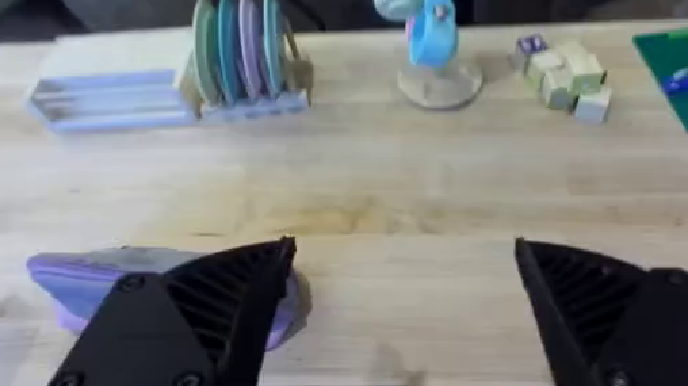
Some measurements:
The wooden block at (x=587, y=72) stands 2.3 inches high.
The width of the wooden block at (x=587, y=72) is 1.3 inches.
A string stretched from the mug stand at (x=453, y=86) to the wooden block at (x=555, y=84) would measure 4.6 inches.
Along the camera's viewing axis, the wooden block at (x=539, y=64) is 22.1 inches out.
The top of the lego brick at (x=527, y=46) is 1.2 inches above the tabletop.
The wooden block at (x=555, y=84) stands 1.4 inches high.
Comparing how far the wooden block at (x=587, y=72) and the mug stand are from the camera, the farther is the mug stand.
